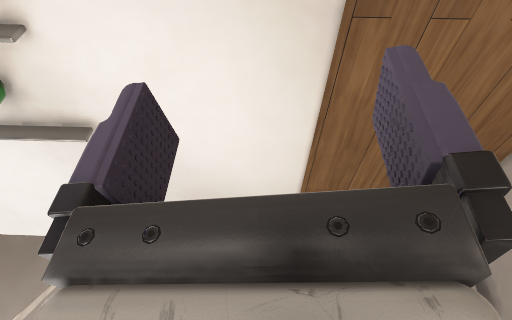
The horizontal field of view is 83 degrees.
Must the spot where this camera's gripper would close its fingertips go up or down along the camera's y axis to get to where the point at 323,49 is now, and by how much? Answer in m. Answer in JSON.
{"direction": "up", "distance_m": 0.112}

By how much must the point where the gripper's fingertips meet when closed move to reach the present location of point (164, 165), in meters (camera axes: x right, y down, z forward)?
(-0.046, 0.029, 0.004)

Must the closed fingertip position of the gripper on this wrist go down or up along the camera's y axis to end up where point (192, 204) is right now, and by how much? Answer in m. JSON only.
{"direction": "down", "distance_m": 0.037}

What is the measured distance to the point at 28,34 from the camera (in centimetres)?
36.0

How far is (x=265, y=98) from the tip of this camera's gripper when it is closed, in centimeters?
30.8

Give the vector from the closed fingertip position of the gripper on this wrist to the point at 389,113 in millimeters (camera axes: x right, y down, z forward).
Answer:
(45, 9, -23)

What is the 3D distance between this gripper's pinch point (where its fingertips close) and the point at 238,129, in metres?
0.360

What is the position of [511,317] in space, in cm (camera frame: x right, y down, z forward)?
(140.3, 86.5, 159.4)

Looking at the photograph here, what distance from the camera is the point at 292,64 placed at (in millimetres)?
382

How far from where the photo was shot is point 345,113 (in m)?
1.429

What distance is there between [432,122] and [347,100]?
1.363 m

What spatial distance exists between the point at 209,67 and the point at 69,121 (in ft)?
0.899

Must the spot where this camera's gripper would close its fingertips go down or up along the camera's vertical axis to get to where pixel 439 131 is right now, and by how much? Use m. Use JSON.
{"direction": "down", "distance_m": 0.018}

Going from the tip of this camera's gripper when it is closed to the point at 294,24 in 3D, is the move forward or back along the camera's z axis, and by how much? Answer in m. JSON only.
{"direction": "forward", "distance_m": 0.209}

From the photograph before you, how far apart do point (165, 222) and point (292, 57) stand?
0.343 m

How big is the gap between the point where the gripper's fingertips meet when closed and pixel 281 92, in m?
0.302

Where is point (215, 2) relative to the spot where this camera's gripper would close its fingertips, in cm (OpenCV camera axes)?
(-4.9, -14.8, 19.3)

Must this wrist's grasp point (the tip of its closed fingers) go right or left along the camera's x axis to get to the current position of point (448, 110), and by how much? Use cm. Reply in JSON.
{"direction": "right", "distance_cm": 5.1}

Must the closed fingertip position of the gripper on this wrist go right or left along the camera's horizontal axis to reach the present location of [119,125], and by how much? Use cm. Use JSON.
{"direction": "left", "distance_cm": 5.4}

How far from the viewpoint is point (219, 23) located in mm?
340
